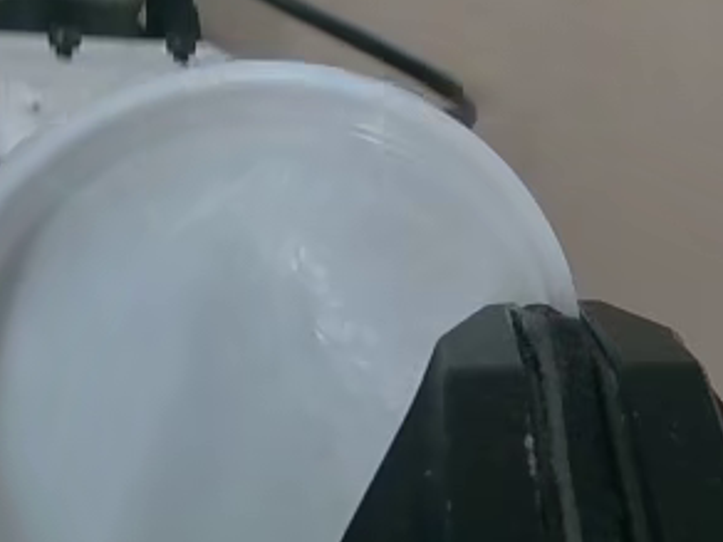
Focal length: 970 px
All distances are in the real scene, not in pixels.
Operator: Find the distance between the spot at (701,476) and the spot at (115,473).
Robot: 61 millimetres
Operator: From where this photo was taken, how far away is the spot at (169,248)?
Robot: 106 millimetres
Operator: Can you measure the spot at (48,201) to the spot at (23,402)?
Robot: 20 millimetres
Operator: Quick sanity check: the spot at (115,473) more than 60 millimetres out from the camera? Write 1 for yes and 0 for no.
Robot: 1
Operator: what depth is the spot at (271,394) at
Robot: 107 millimetres
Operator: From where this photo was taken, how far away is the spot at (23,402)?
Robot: 100 millimetres
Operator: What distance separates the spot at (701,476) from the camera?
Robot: 64 millimetres
